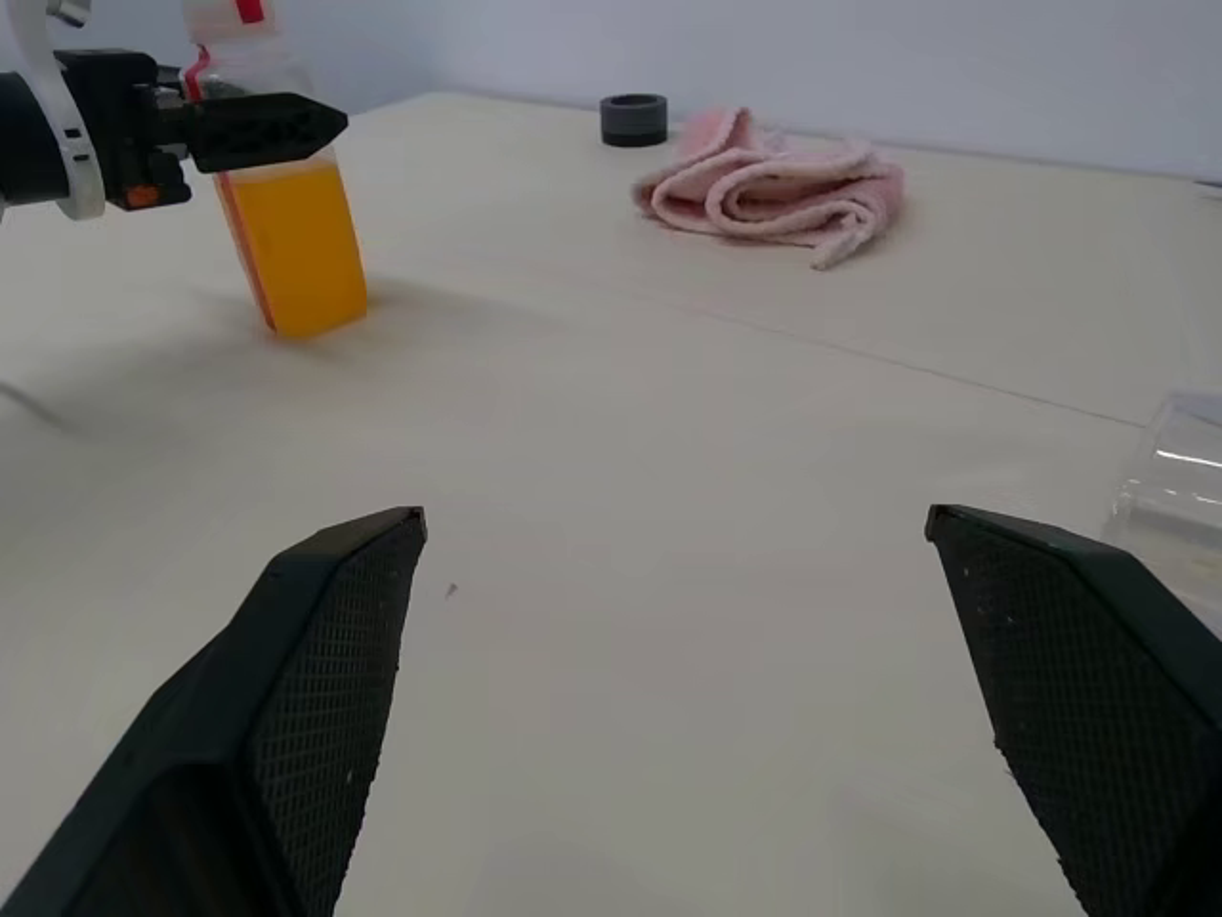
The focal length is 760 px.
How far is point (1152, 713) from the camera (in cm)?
6.2
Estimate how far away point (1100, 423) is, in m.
0.324
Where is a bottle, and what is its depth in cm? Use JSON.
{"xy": [287, 211], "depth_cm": 38.7}
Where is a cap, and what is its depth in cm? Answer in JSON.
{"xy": [634, 119], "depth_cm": 68.9}
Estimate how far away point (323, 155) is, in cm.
38.8
